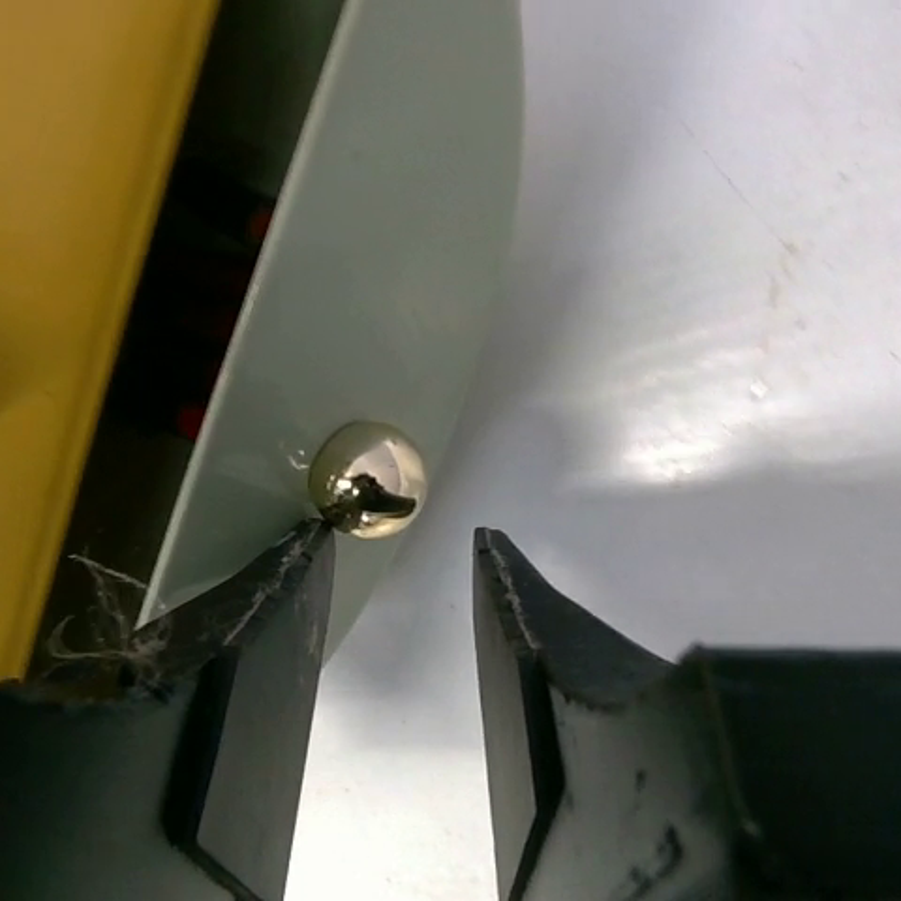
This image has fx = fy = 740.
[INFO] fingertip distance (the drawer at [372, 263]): 5.7 centimetres
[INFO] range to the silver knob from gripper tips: 2.3 centimetres
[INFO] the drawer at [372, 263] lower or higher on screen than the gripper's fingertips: higher
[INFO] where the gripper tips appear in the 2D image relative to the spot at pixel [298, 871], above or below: above
